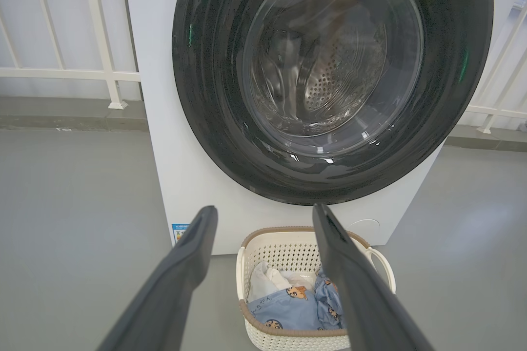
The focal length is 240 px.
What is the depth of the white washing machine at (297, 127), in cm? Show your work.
True size ≈ 51.5 cm
Edge pixels: (149, 127), (453, 127)
Size in the image = 453 − 149 = 304 px
Distance = focal length × true size ÷ size in the image = 240 × 51.5 ÷ 304 = 40.7 cm
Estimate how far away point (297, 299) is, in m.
0.47
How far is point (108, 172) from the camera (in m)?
0.84
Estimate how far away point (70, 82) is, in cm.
113.7
